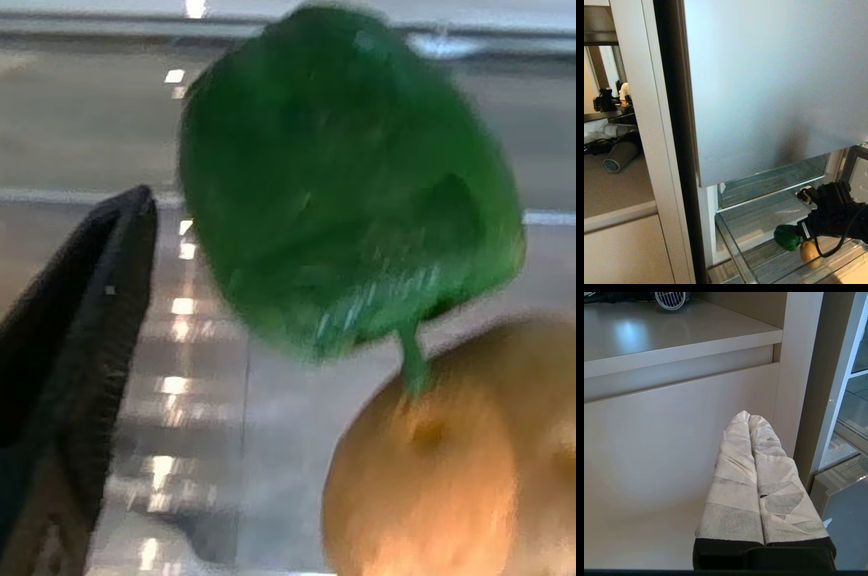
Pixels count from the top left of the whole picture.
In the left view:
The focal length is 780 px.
[INFO] the dark-green bell pepper near (343, 183) distance to camera: 16.1 cm
[INFO] d_depth(the spot at pixel (133, 140), the spot at pixel (473, 493)): 13.9 cm
[INFO] 3D dist the dark-green bell pepper near (343, 183) to the spot at pixel (368, 309): 2.7 cm
[INFO] range the spot at pixel (133, 140) to the spot at pixel (353, 165): 16.7 cm
[INFO] depth to the spot at pixel (368, 309): 16.2 cm
